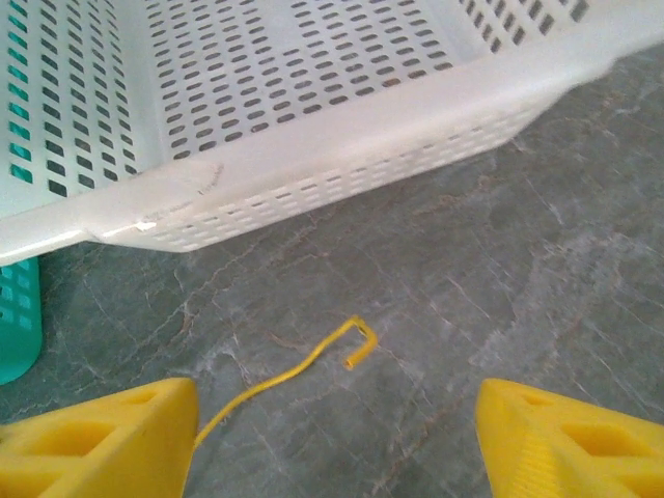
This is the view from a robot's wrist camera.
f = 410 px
Question: State the up/down offset of the white basket near (173, 125) from the gripper's pointing line in the gripper's frame. [cm] Roughly is fine. Answer in JSON. Positive means down.
Answer: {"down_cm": -3}

Question: Does the TCP fall short of the teal basket near (19, 279) after 4 centimetres along its heading? Answer in JSON.
Answer: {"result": true}

Question: I need the approach-axis distance from the fingertips to the white basket near (173, 125). [cm] Roughly is fine. Answer in JSON.
Answer: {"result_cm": 18}

Question: how much do we shift the wrist sideways to center the fingers on the teal basket near (19, 279)
[cm] Roughly is fine. Answer in JSON. Positive means right.
Answer: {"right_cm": -15}

